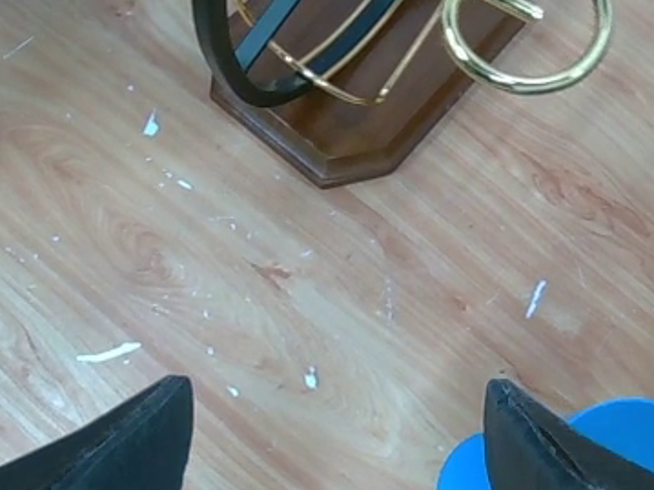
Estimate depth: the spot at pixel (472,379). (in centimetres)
About 40.4 centimetres.

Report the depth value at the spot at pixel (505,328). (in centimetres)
About 41.4 centimetres.

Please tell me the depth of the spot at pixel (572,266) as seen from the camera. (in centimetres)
About 42.9 centimetres.

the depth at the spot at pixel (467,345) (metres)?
About 0.409 metres.

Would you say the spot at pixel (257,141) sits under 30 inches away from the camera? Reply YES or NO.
YES.

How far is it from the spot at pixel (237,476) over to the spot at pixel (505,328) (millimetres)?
About 176 millimetres.

